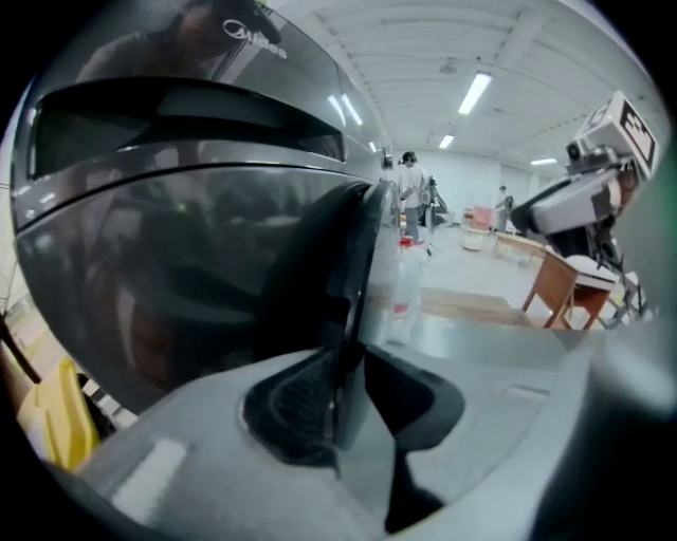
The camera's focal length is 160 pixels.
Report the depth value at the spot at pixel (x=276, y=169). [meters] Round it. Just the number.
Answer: 0.08
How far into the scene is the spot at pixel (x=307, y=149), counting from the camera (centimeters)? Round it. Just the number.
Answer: 10
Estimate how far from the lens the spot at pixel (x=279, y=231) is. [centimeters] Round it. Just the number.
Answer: 9
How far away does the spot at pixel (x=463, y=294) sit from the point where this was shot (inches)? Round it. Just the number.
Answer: 52
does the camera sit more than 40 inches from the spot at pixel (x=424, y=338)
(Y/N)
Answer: N.
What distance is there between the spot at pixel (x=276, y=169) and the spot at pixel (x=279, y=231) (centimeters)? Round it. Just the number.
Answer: 4
